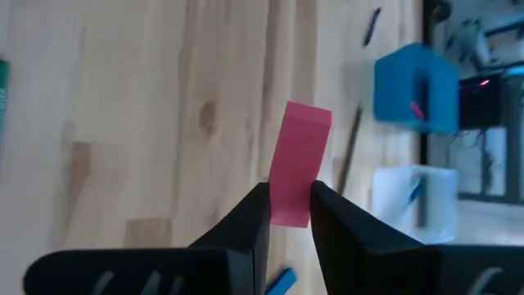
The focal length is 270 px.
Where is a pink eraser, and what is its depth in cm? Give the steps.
Location: (306, 122)
Endpoints: (282, 224), (310, 105)
Size in pixels = sqrt((310 - 282)^2 + (224 - 105)^2) = 122 px
Real size: about 4.9 cm
Depth = focal length * real size / size in pixels = 270 * 4.9 / 122 = 10.8 cm
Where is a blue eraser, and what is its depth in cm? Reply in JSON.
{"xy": [282, 283], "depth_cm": 31.7}
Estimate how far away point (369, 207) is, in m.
0.44
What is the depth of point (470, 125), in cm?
260.6
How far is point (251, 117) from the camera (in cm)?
30.2
